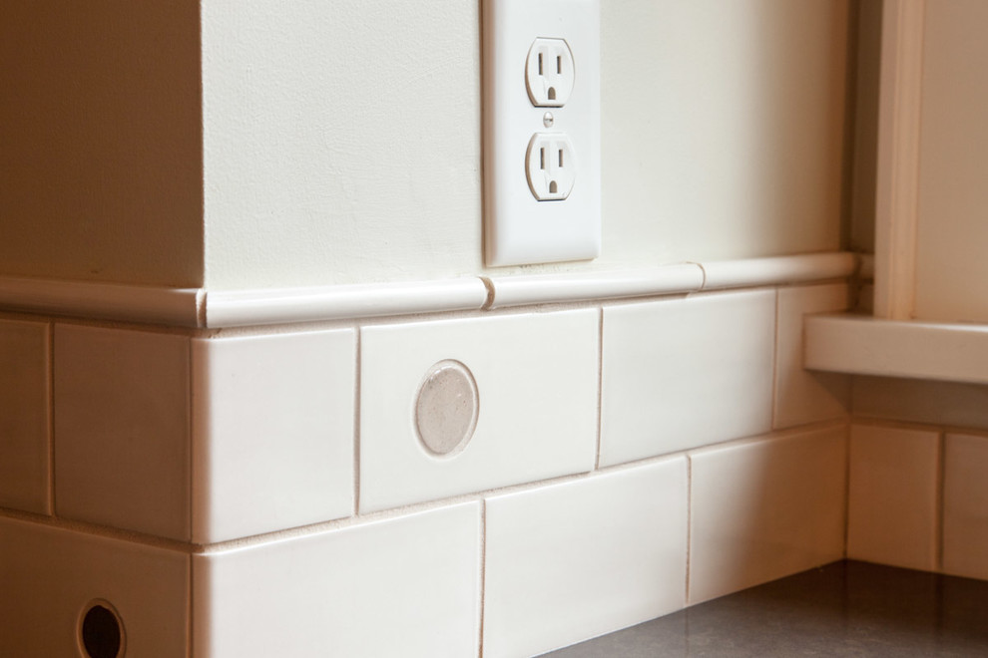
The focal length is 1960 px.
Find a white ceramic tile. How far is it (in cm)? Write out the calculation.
Location: (508, 393)
Endpoints: (360, 437), (596, 371)
Span in pixels = √((596 − 360)² + (437 − 371)²) = 245 px
Actual span ≈ 10.2 cm
Distance = focal length × actual span / span in pixels = 1960 × 10.2 / 245 = 81.6 cm
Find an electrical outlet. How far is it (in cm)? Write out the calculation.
Location: (549, 73)
Endpoints: (548, 107), (550, 39)
Span in pixels = √((550 − 548)² + (107 − 39)²) = 68 px
Actual span ≈ 2.9 cm
Distance = focal length × actual span / span in pixels = 1960 × 2.9 / 68 = 83.6 cm
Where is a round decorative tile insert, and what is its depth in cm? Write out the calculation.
Location: (446, 408)
Endpoints: (441, 455), (451, 360)
Span in pixels = √((451 − 441)² + (455 − 360)²) = 96 px
Actual span ≈ 3.9 cm
Distance = focal length × actual span / span in pixels = 1960 × 3.9 / 96 = 79.6 cm
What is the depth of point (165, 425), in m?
0.723
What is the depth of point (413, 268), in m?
0.787
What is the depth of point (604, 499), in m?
0.873
